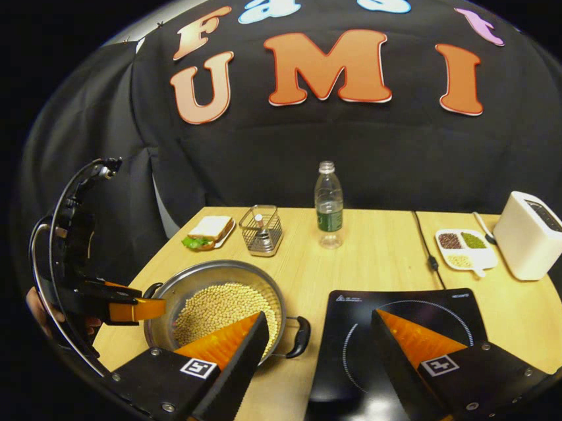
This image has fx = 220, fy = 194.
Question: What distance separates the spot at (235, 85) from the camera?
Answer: 52.0 centimetres.

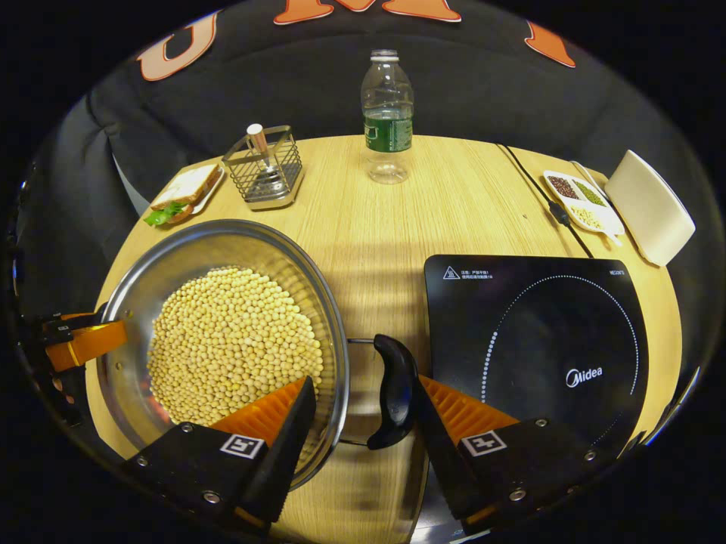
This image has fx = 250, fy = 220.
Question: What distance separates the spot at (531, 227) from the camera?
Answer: 27.1 centimetres.

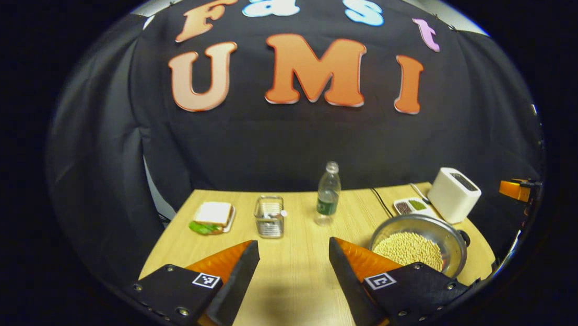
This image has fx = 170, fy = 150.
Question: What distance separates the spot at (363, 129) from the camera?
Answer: 59.4 centimetres.

